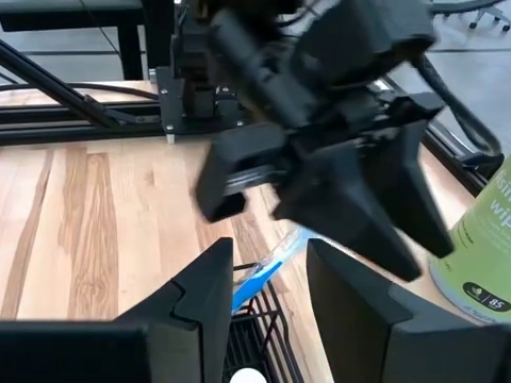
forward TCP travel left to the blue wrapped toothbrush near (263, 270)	5 inches
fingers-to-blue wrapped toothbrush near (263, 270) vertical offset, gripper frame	3 inches down
